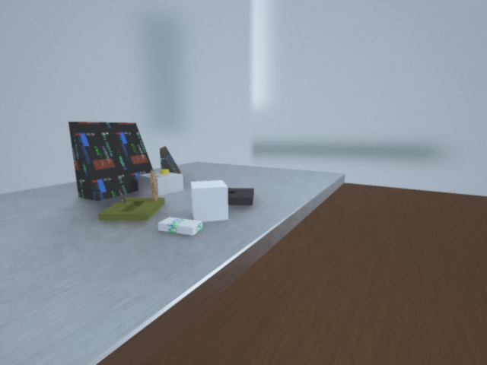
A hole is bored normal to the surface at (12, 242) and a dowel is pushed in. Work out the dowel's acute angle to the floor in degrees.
90

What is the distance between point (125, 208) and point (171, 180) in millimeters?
146

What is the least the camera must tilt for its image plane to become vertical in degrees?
12

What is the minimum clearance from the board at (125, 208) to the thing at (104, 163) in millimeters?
59

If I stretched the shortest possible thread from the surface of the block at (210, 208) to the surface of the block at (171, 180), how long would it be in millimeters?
137

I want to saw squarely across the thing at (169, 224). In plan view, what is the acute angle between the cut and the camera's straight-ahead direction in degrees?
19

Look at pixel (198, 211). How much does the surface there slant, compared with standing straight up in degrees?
0

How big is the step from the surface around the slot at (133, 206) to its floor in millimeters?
8

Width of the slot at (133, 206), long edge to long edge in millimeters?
19

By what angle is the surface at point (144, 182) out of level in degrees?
90

